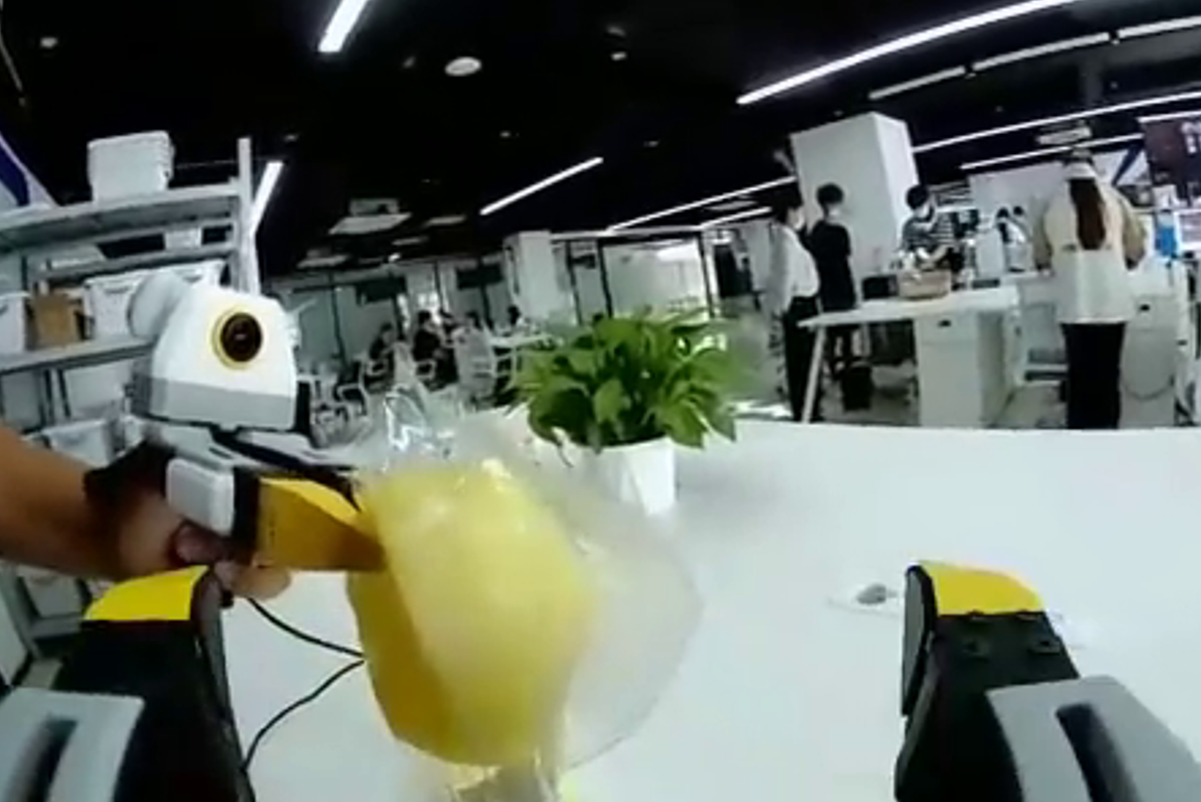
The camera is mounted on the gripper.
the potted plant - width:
263 millimetres
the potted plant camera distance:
850 millimetres
